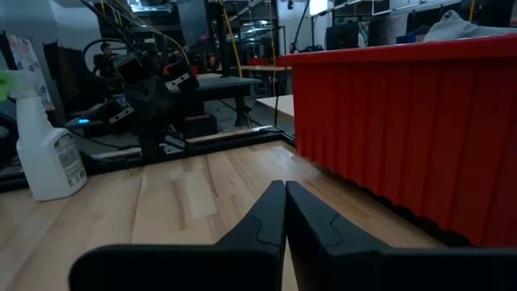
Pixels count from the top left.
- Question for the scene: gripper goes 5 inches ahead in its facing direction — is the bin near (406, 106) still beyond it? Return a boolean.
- True
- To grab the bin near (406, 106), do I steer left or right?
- Right.
